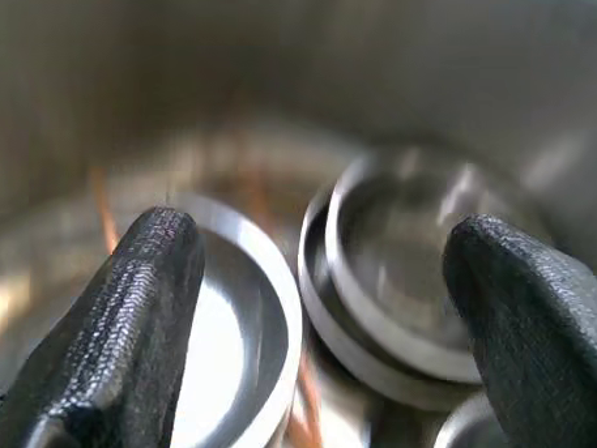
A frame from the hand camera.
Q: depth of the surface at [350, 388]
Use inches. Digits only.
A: 13.0
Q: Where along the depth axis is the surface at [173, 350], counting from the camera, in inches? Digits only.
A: 3.0
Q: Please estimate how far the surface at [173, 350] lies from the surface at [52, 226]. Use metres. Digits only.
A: 0.264
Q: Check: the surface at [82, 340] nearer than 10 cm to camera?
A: Yes.
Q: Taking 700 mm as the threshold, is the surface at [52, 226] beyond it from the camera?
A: No.
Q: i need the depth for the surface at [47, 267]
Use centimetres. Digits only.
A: 30.0
